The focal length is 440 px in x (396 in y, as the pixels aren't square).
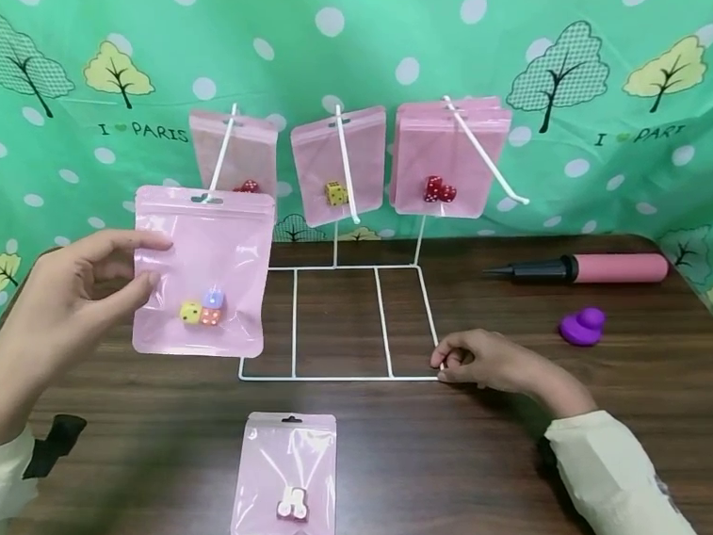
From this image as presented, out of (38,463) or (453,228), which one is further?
(453,228)

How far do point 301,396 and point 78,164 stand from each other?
0.470 meters

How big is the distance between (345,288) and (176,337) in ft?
1.153

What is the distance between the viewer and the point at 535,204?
2.124ft

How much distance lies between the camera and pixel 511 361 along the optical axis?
0.462 meters

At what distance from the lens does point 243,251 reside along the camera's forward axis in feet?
1.123

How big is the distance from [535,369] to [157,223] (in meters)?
0.380

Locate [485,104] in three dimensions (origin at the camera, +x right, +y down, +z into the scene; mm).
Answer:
(128, -184, 481)

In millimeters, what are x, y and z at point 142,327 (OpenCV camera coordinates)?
(-170, 52, 327)

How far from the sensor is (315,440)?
48.0 cm

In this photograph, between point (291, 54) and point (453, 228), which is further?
point (453, 228)

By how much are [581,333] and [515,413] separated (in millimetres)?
149

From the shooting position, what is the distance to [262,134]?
45.3cm

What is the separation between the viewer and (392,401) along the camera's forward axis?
0.529 metres

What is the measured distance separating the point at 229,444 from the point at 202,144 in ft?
1.225

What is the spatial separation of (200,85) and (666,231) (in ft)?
2.288

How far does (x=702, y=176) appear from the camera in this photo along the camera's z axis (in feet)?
2.066

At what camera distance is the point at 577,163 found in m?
0.608

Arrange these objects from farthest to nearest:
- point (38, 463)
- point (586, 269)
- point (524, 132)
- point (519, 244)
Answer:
point (519, 244) > point (586, 269) > point (524, 132) > point (38, 463)

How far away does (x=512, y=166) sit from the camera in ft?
2.007

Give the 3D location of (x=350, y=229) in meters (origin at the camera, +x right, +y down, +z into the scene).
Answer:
(-0.013, -0.068, 0.727)

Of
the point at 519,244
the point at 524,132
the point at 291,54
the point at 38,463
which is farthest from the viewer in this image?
the point at 519,244

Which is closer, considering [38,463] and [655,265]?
[38,463]
